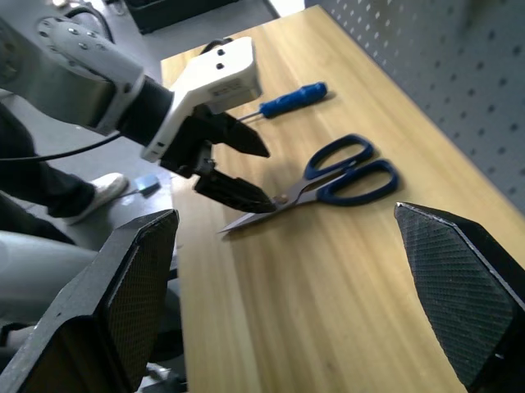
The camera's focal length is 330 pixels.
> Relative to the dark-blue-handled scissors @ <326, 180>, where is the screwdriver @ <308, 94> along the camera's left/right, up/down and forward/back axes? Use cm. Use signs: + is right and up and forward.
[-0.6, 11.1, 7.4]
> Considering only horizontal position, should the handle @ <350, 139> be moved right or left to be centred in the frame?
left
